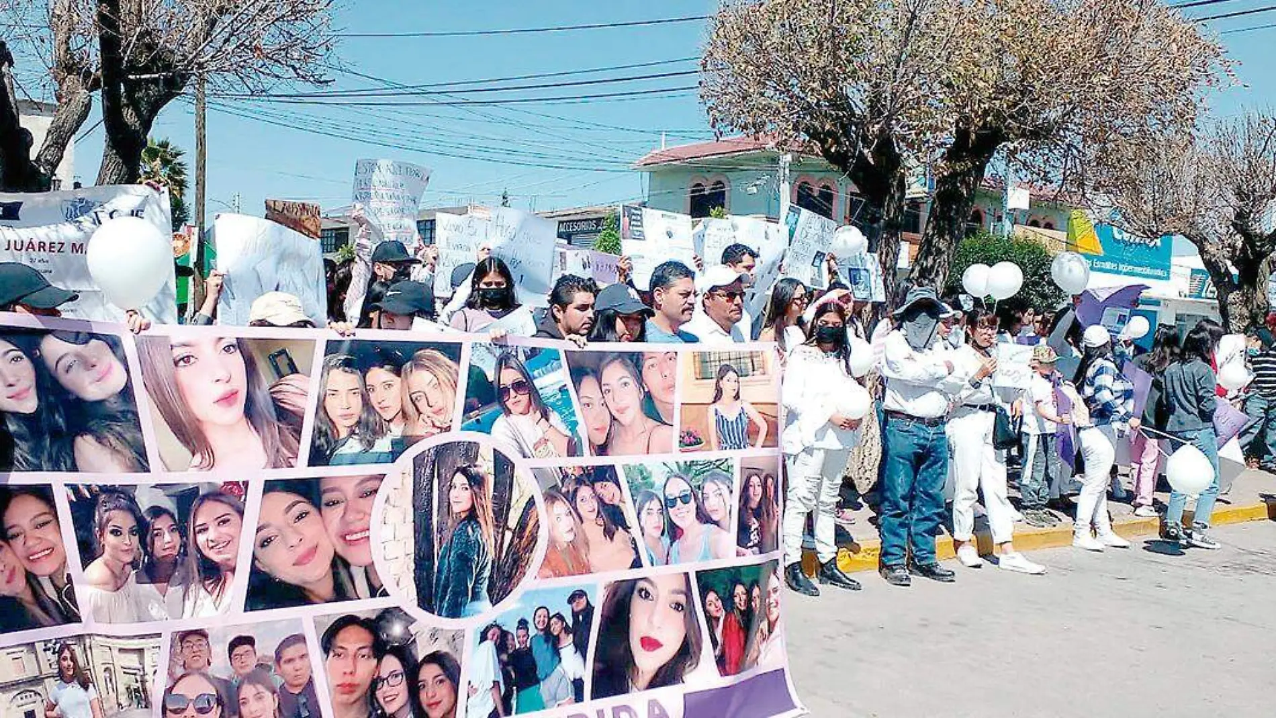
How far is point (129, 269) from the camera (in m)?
3.521
